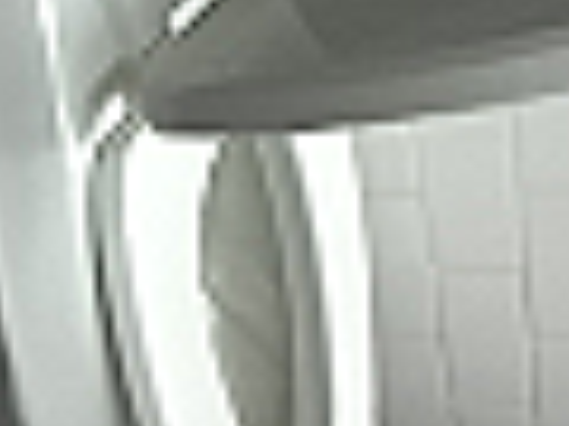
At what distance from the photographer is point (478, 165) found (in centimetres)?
73.5

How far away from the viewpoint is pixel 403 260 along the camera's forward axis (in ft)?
2.585

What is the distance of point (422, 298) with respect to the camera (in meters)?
0.802

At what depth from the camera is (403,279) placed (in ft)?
2.610

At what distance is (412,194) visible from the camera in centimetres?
76.1

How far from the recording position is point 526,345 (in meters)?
0.794

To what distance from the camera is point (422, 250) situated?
78.2 centimetres
